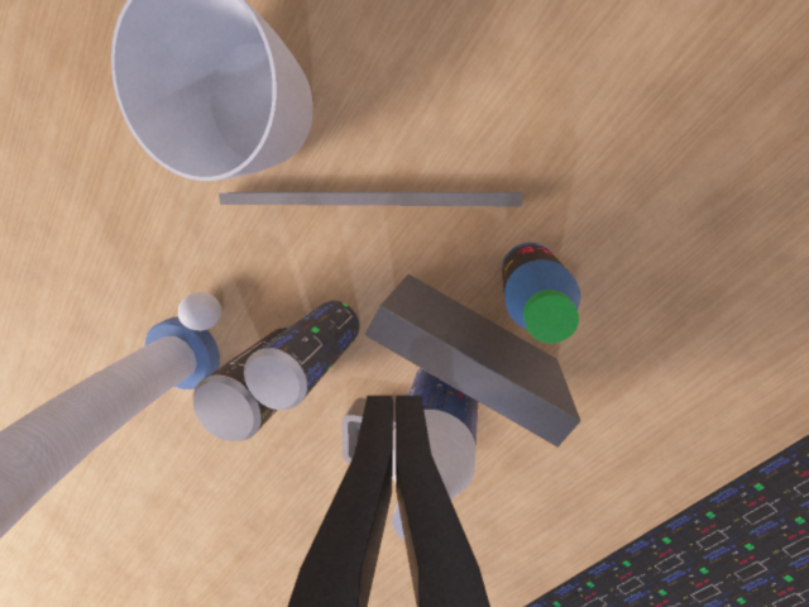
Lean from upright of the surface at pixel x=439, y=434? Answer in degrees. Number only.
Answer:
28
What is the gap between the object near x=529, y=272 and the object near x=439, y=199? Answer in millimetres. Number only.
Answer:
34
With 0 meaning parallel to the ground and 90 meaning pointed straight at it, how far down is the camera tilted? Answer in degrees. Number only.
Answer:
69
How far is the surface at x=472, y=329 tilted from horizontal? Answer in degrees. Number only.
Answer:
90
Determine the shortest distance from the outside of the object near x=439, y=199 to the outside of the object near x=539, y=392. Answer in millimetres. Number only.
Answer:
67
